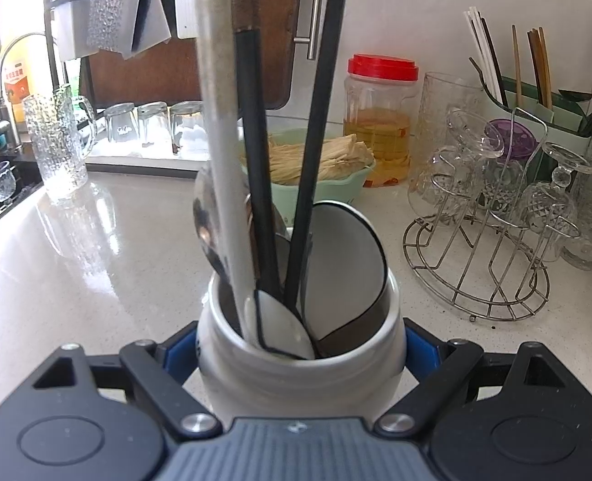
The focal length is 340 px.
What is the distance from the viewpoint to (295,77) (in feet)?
1.528

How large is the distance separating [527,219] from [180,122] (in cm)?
46.5

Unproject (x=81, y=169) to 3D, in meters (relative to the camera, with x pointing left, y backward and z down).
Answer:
(0.329, -0.434, -0.109)

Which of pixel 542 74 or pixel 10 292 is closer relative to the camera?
pixel 10 292

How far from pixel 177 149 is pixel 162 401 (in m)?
0.448

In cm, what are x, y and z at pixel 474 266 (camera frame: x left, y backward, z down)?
(-18.3, -31.0, 2.7)

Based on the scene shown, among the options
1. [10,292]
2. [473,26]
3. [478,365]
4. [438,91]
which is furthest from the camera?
[438,91]

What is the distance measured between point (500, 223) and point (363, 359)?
33.1cm

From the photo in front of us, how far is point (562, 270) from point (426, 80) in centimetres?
29.4

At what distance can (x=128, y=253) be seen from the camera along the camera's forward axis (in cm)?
31.8

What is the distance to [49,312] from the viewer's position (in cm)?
24.7

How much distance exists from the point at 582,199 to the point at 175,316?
39.8 centimetres

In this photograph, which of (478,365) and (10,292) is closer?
(478,365)

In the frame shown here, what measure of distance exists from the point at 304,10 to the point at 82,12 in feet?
1.057

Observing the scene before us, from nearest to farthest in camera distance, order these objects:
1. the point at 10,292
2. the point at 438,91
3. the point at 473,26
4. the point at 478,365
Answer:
1. the point at 478,365
2. the point at 10,292
3. the point at 473,26
4. the point at 438,91

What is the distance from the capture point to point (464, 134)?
27.7cm

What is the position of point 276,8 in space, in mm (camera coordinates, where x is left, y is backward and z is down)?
(26, -379, -315)

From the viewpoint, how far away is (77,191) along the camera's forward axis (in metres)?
0.423

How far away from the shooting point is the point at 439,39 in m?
0.385

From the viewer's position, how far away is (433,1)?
0.353m

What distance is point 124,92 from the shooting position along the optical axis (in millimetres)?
470

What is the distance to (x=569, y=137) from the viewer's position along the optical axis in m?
0.300

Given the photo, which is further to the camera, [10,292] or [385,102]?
[385,102]
